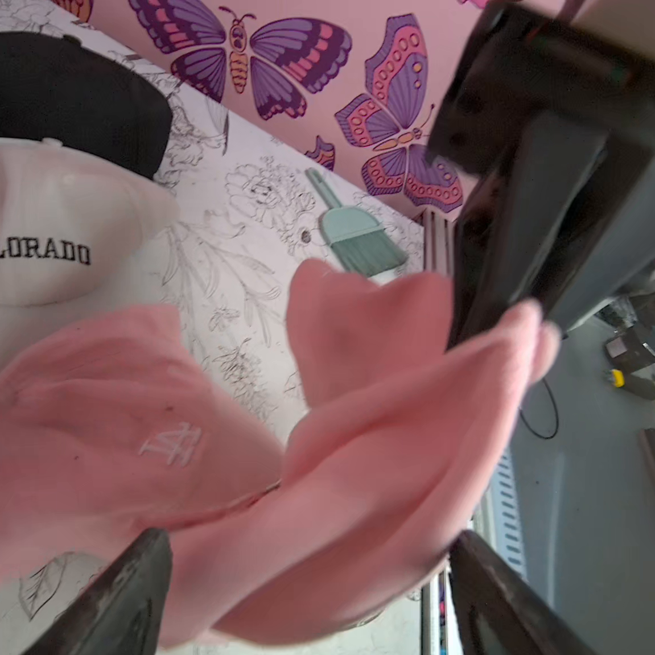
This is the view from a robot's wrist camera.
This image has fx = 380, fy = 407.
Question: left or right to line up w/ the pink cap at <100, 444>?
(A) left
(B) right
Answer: A

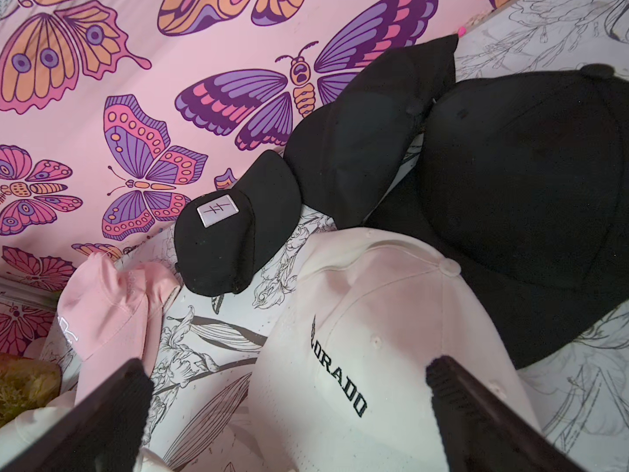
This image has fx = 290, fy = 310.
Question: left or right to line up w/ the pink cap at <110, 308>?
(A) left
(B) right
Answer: A

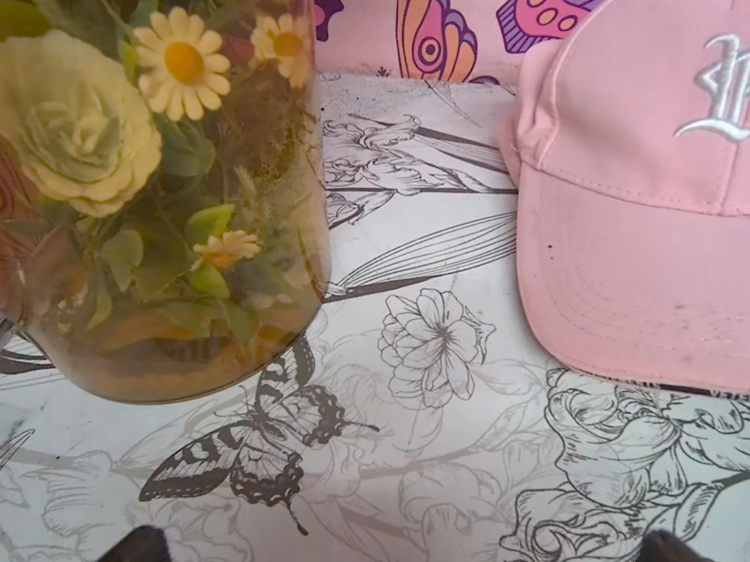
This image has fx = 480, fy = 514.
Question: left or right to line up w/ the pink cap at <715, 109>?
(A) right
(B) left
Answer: A

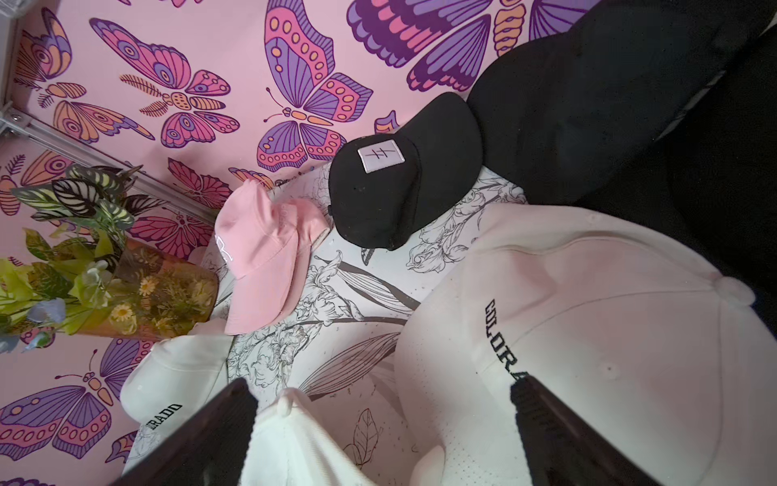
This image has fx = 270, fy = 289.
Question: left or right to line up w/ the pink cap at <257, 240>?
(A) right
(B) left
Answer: B

